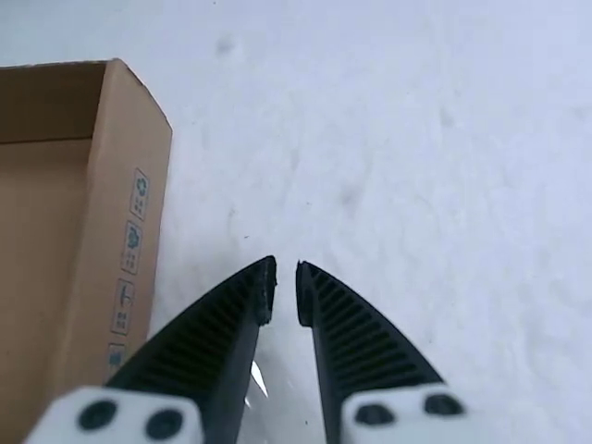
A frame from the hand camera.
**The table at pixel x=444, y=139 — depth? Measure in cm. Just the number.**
20.0

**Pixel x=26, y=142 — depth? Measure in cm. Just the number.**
22.1

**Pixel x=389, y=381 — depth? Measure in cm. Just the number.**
8.6

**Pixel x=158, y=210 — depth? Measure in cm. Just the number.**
19.4

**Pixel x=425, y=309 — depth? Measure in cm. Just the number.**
17.1

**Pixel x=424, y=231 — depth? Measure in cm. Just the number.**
18.3

